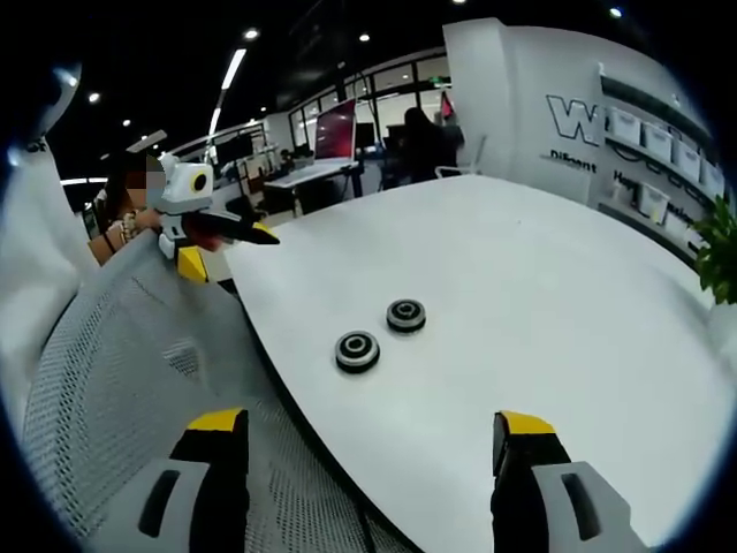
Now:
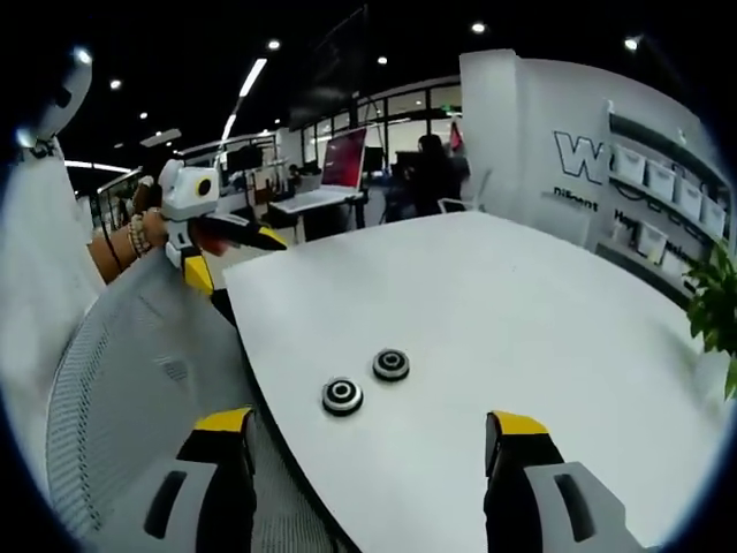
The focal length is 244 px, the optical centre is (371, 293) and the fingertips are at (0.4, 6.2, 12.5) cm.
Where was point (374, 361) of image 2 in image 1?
[388, 312]
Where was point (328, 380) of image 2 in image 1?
[341, 336]
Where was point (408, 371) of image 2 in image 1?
[424, 320]
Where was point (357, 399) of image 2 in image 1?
[373, 353]
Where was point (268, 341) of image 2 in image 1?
[274, 309]
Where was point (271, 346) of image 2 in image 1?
[276, 315]
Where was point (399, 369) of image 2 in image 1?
[414, 318]
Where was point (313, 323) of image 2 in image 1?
[319, 285]
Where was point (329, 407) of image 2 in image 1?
[344, 363]
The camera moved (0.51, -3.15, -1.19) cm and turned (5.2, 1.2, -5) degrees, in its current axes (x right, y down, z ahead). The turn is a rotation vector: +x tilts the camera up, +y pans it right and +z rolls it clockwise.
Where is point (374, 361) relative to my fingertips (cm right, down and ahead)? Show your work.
Match in image 1: (388, 312)
Lens distortion: too large to triangulate
Depth by eye ~ 27.5 cm
Right of the camera = (x - centre x) * depth / focal length = (374 - 371) * 27.5 / 244 = 0.3 cm
Down from the camera = (y - centre y) * depth / focal length = (361 - 293) * 27.5 / 244 = 7.7 cm
From the fingertips = (right, down, depth) - fingertips = (0.3, 7.7, 27.5) - (0.4, 6.2, 12.5) = (-0.1, 1.5, 15.0) cm
Between the fingers? no
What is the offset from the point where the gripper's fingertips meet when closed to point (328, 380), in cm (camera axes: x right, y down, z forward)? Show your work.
Match in image 1: (341, 336)
Lens distortion: too large to triangulate
Depth by eye ~ 27.1 cm
Right of the camera ~ -5.0 cm
Down from the camera ~ 10.2 cm
From the fingertips = (right, down, depth) - fingertips = (-5.0, 10.2, 27.1) - (0.4, 6.2, 12.5) = (-5.4, 4.0, 14.6) cm
Between the fingers? no
